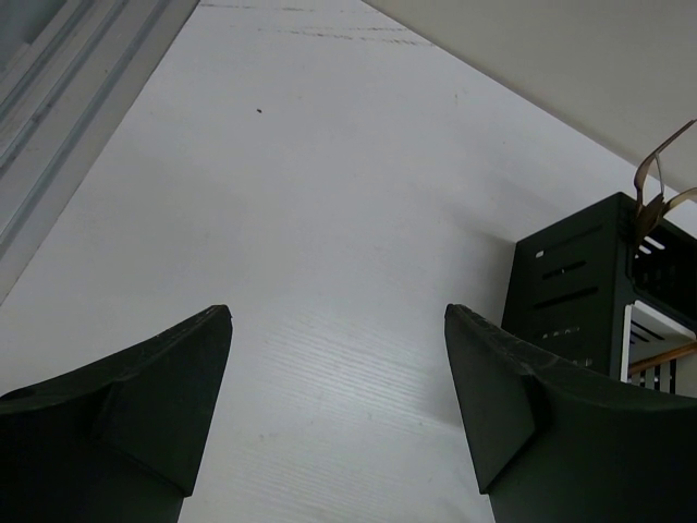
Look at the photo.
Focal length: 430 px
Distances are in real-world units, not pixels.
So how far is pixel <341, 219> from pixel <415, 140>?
about 13.9 cm
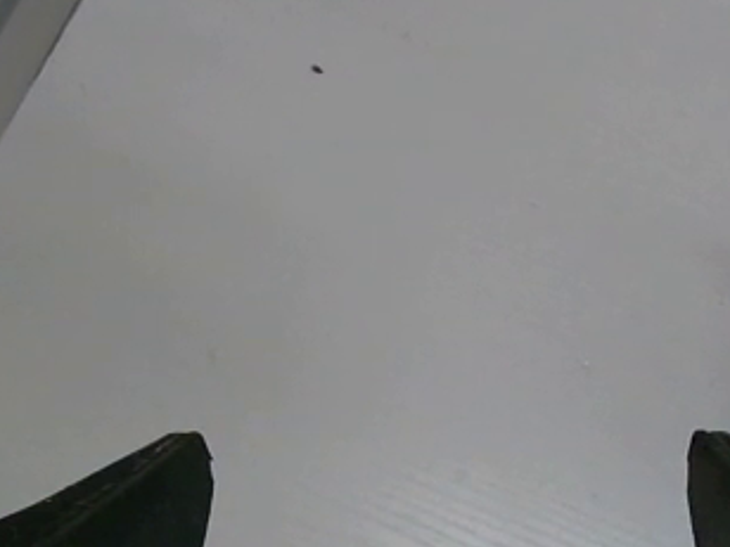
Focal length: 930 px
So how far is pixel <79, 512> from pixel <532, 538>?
about 27.2 cm
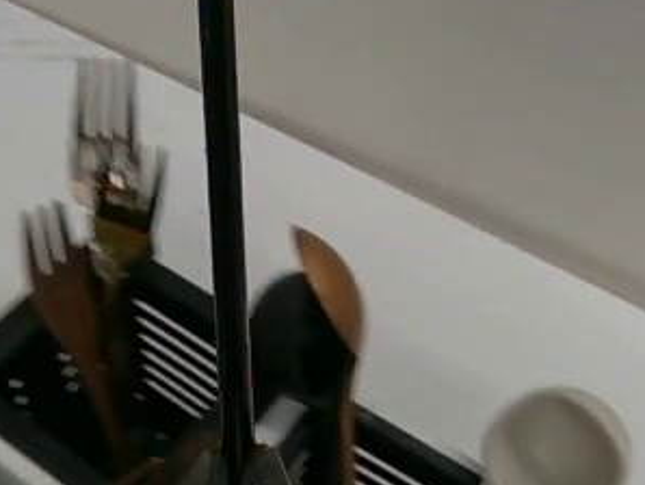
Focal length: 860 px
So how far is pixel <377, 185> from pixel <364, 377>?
about 14.7 cm
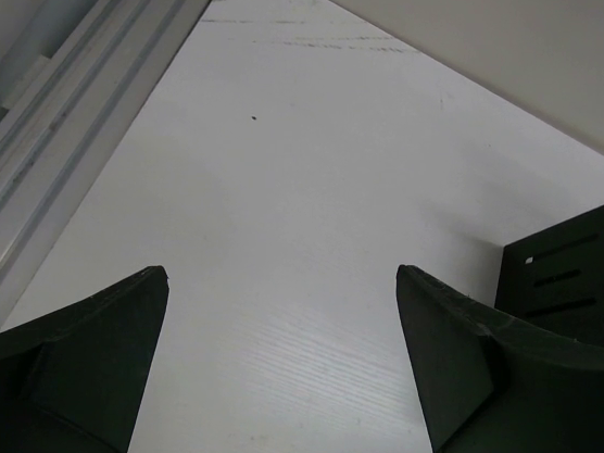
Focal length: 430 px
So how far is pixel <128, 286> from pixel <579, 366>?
about 10.6 cm
